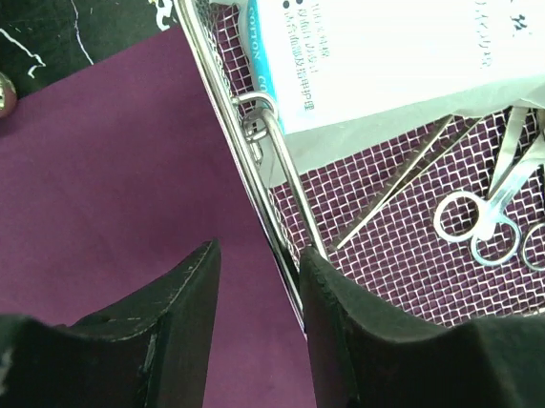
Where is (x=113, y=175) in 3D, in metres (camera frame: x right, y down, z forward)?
(-0.085, -0.015, 0.197)

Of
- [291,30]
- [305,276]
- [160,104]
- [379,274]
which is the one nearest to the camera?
[305,276]

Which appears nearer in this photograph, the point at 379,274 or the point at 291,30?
the point at 291,30

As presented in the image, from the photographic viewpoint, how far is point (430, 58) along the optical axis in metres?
0.15

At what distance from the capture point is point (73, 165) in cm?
19.5

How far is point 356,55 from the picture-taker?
151 mm

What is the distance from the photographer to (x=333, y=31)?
148mm

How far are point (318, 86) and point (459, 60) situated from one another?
0.192ft

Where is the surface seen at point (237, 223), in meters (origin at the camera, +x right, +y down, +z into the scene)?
(-0.019, 0.011, 0.205)

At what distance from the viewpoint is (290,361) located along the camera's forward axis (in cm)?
22.5

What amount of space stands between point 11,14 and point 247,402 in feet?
0.82

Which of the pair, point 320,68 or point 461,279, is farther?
point 461,279

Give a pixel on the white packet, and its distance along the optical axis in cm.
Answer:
(393, 38), 15.0 cm

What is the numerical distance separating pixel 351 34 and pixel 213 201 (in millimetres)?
106

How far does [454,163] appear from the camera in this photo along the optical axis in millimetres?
198

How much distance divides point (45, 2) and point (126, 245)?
0.428 feet

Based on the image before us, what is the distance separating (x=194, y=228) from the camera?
20.5 cm

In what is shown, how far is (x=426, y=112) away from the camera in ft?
0.54
